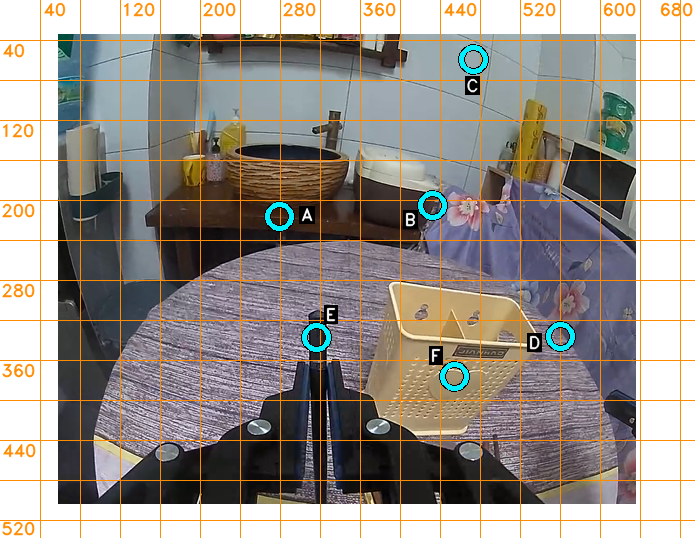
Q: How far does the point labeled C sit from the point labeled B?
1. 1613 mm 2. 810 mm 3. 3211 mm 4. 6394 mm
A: 2. 810 mm
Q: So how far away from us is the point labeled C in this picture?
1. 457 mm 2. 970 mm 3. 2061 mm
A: 2. 970 mm
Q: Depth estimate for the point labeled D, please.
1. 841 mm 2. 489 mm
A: 2. 489 mm
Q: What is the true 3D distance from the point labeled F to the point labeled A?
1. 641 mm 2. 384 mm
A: 1. 641 mm
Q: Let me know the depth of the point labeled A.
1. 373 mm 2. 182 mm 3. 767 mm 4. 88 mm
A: 3. 767 mm
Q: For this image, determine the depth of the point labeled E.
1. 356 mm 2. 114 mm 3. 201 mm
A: 2. 114 mm
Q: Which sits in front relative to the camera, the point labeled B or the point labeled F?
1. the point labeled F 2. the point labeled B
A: 1. the point labeled F
